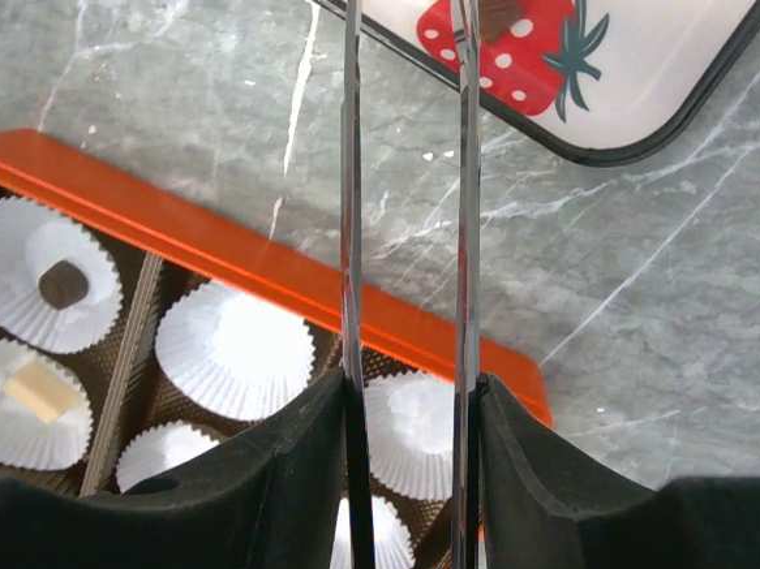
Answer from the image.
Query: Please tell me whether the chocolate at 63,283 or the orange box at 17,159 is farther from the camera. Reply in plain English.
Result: The chocolate is further away.
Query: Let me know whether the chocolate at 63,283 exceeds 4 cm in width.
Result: no
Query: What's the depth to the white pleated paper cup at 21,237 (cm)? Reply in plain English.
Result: About 30.3 cm.
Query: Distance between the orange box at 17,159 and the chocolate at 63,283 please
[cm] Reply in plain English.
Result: About 7.9 cm apart.
